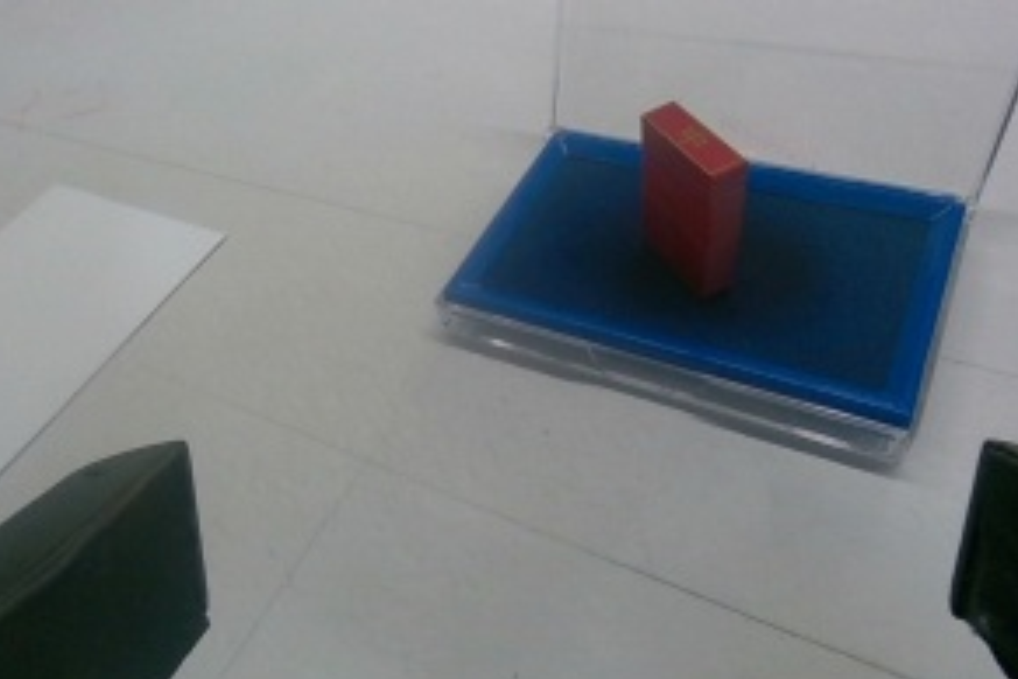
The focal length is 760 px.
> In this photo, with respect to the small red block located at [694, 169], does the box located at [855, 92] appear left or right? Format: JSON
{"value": "right"}
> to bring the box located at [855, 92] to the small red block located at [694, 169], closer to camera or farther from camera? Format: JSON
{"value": "closer"}
